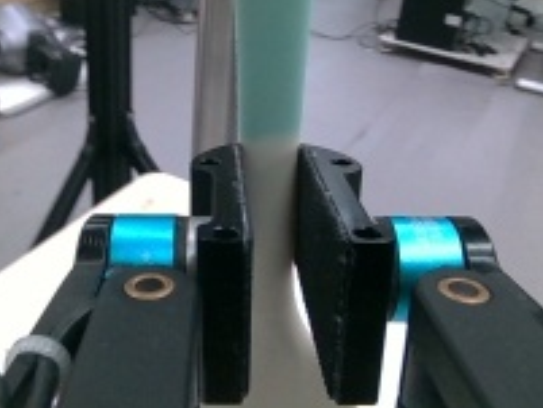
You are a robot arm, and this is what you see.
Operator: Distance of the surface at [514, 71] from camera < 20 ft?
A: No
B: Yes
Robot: B
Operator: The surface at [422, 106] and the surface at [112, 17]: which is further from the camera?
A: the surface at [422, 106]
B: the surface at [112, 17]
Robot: A
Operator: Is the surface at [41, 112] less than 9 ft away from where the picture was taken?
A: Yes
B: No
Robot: A
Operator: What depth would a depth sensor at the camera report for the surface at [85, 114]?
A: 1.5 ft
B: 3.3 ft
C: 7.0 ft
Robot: C
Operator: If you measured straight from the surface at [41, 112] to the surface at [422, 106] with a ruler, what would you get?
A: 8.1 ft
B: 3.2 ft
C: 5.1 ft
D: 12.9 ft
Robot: C
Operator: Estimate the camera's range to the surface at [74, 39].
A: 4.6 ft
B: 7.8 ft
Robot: B
